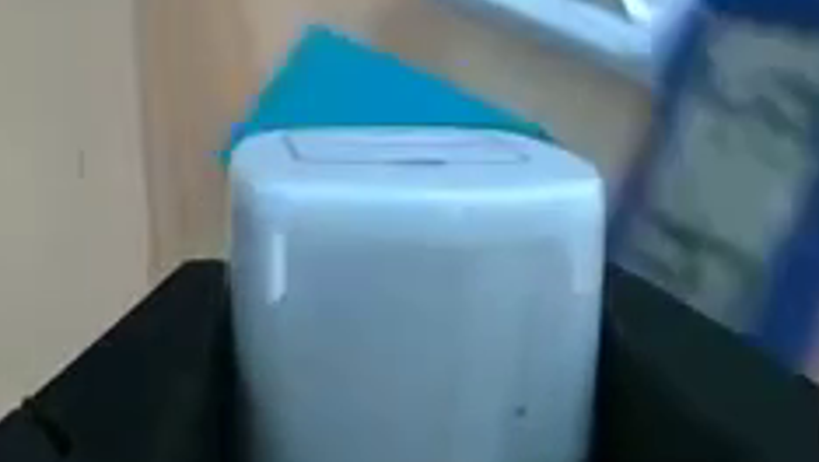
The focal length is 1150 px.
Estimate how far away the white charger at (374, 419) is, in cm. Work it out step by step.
Actual size ~ 2.6 cm
Edge pixels: (239, 419), (589, 419)
Size in the image = 589 - 239 = 350 px
Depth = focal length * actual size / size in the image = 1150 * 2.6 / 350 = 8.5 cm
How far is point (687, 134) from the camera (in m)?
0.179
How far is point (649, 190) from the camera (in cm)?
17.8
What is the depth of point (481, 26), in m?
0.226
